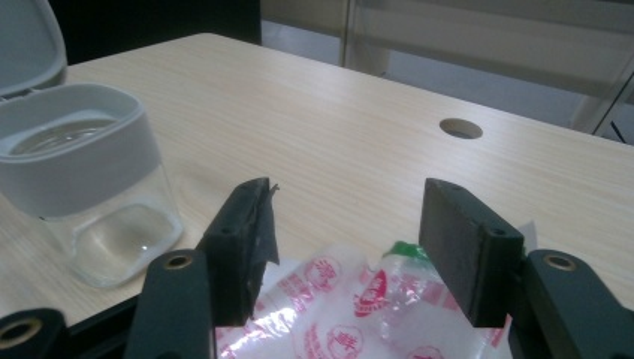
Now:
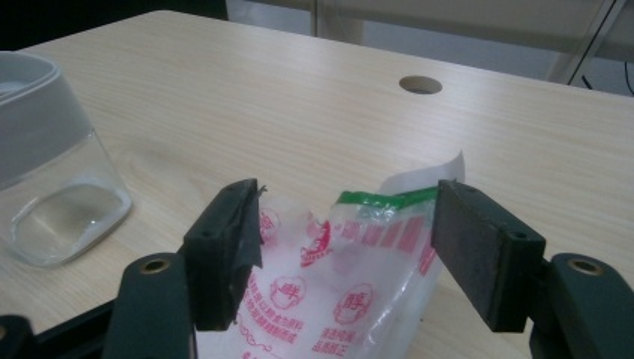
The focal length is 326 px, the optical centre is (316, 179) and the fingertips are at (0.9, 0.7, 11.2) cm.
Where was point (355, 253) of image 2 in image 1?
[415, 310]
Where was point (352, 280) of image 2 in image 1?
[415, 340]
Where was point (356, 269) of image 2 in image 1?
[418, 329]
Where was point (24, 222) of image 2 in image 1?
[84, 238]
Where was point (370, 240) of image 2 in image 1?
[430, 297]
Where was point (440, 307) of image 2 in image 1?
out of view
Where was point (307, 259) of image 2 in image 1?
[362, 309]
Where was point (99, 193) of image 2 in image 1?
[151, 216]
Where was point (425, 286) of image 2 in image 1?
[498, 358]
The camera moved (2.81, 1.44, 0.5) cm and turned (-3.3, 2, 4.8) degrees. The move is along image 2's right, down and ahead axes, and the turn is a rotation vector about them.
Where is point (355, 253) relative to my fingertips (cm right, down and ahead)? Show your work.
In image 1: (415, 310)
Lens distortion: small
Corrected for the turn = (415, 310) rotated by (3.3, -2, -4.8) degrees = (410, 280)
Parallax in x = 410 - 355 = 55 px
Pixels from centre = 410 - 316 = 94 px
Depth = (focal length × move right - pixels from centre × move ahead) / parallax = (326 × 2.81 - 94 × 0.5) / 55 = (916.06 - 47) / 55 = 869.06 / 55 = 15.8 cm
Right of the camera = (x - centre x) × depth / focal length = (355 - 316) × 15.8 / 326 = 1.9 cm
Down from the camera = (y - centre y) × depth / focal length = (253 - 179) × 15.8 / 326 = 3.6 cm
From the fingertips = (right, down, depth) - fingertips = (1.9, 3.6, 15.8) - (0.9, 0.7, 11.2) = (1.0, 2.9, 4.6) cm
Between the fingers? no
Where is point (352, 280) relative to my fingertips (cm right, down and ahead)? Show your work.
In image 1: (415, 340)
Lens distortion: small
Corrected for the turn = (415, 340) rotated by (3.3, -2, -4.8) degrees = (412, 308)
Parallax in x = 412 - 352 = 60 px
Pixels from centre = 412 - 316 = 96 px
Depth = (focal length × move right - pixels from centre × move ahead) / parallax = (326 × 2.81 - 96 × 0.5) / 60 = (916.06 - 48) / 60 = 868.06 / 60 = 14.5 cm
Right of the camera = (x - centre x) × depth / focal length = (352 - 316) × 14.5 / 326 = 1.6 cm
Down from the camera = (y - centre y) × depth / focal length = (280 - 179) × 14.5 / 326 = 4.5 cm
From the fingertips = (right, down, depth) - fingertips = (1.6, 4.5, 14.5) - (0.9, 0.7, 11.2) = (0.7, 3.8, 3.3) cm
Between the fingers? no
